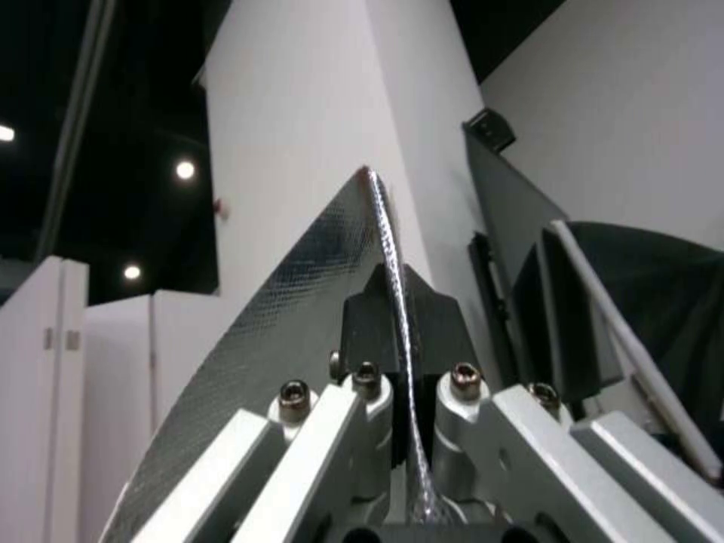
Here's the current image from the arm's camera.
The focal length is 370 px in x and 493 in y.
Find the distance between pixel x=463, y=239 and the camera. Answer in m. ~1.29 m
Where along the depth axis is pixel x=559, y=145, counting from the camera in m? ~2.81 m
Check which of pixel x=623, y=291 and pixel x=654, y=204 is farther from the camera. Pixel x=654, y=204
